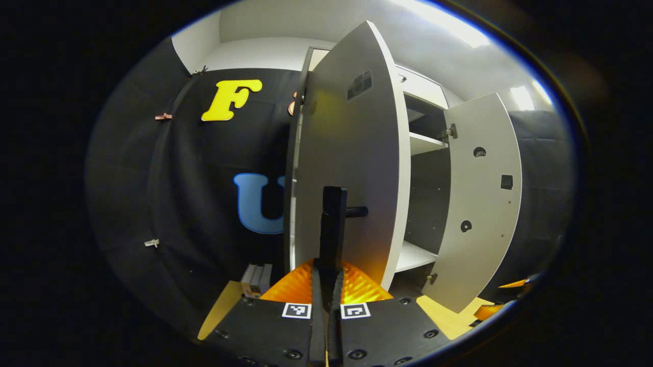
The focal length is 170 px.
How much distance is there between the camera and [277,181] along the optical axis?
0.618 m

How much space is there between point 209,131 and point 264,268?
697mm

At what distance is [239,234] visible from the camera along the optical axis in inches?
22.58

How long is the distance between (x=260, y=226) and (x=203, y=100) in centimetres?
72.7

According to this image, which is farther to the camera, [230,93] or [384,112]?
[230,93]

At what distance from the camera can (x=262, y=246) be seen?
60.0 cm

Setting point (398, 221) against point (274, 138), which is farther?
point (274, 138)

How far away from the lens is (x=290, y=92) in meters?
0.630

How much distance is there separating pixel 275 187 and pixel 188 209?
0.417 m

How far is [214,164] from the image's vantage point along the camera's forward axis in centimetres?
54.2

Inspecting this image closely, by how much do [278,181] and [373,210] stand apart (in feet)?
1.722

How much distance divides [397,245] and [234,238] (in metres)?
0.649

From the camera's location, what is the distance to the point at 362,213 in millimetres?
150

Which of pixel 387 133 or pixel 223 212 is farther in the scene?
pixel 223 212

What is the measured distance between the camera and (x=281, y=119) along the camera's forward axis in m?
0.619

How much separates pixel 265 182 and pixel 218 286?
0.663 m

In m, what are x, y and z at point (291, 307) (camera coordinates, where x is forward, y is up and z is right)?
(0.062, -0.073, -0.018)

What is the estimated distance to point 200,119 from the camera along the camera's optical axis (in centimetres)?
51.4

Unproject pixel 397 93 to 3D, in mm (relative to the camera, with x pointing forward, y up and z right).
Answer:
(130, 108, 73)

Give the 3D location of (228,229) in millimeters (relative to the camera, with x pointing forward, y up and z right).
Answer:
(562, -203, -398)

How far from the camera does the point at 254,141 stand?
589 millimetres
